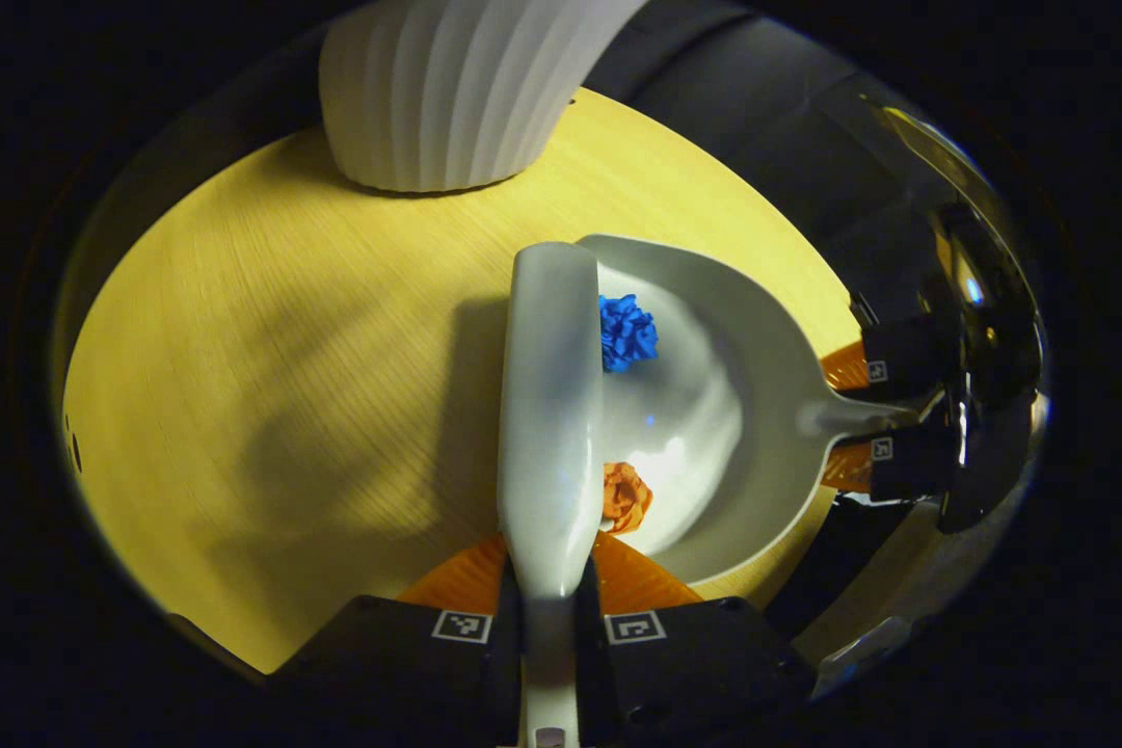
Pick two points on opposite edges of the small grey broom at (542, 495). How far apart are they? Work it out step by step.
Real span ≈ 3.2 cm
Opposite edges: (497, 495), (595, 496)
Span in the image = √((595 − 497)² + (496 − 495)²) = 98 px
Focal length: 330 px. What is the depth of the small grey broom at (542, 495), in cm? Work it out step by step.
Depth = focal length × real span / span in the image = 330 × 3.2 / 98 = 10.8 cm
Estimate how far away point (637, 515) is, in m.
0.155
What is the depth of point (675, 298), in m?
0.192
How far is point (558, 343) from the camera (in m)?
0.115
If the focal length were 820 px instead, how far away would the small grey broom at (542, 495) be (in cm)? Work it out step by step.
Depth = focal length × real span / span in the image = 820 × 3.2 / 98 = 26.8 cm
